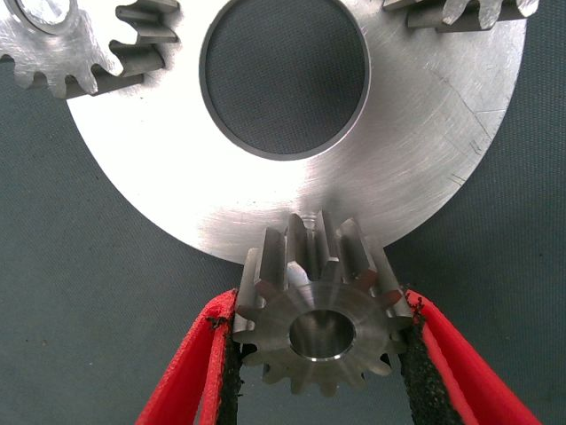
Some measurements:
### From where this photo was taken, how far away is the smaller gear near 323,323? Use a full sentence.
From the viewpoint of this photo, the smaller gear near 323,323 is 8.3 cm away.

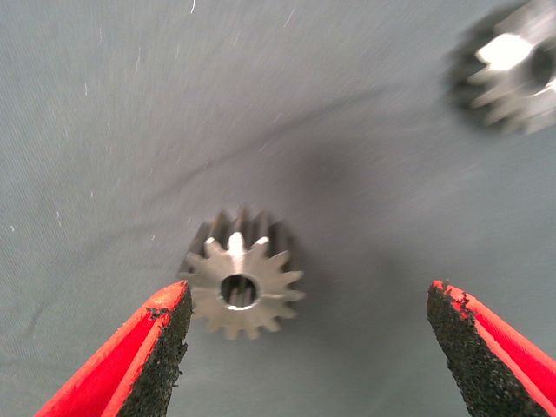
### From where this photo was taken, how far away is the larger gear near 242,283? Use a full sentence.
From the viewpoint of this photo, the larger gear near 242,283 is 13.7 cm away.

